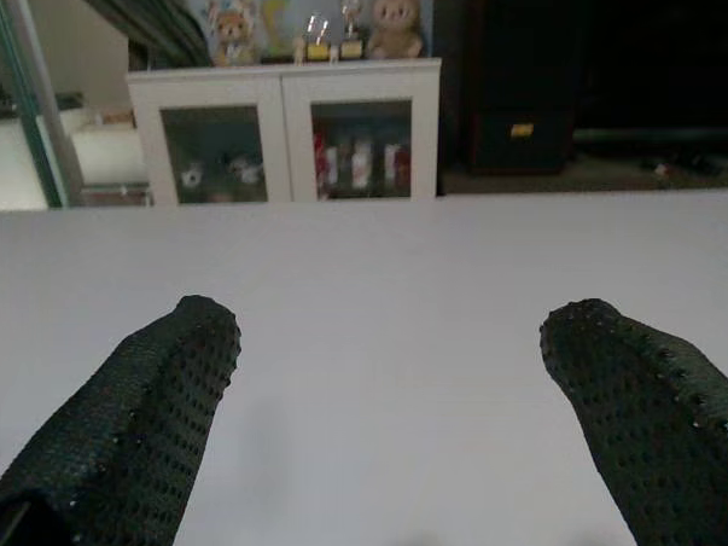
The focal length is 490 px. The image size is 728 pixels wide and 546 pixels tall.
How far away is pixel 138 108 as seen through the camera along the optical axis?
101.6 centimetres

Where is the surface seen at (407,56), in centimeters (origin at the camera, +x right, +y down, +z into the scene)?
(10.4, -51.9, 115.8)

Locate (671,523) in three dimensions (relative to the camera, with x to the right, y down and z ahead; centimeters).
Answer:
(4.5, 3.6, 7.0)

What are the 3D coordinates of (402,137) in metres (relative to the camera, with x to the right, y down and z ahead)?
(0.084, -0.294, 1.051)

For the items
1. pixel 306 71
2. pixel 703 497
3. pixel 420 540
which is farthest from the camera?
pixel 306 71

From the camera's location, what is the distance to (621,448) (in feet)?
0.27

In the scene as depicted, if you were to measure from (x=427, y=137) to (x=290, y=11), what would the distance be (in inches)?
18.72

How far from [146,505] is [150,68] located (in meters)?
1.41

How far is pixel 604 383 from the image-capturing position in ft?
0.28

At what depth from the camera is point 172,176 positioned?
1.08 m

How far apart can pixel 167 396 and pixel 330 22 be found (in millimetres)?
1254

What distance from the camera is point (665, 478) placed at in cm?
7.1

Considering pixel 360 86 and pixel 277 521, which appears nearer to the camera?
pixel 277 521

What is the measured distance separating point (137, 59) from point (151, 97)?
0.31 m

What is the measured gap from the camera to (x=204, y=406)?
0.09 meters

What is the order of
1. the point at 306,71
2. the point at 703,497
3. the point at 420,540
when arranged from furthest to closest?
the point at 306,71, the point at 420,540, the point at 703,497

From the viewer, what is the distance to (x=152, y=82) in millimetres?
999

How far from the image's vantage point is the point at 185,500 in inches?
3.03

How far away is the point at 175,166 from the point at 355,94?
43.3 cm

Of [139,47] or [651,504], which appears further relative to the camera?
[139,47]

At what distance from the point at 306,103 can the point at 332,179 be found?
0.17 m

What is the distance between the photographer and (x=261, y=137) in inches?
41.26

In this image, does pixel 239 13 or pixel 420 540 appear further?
pixel 239 13
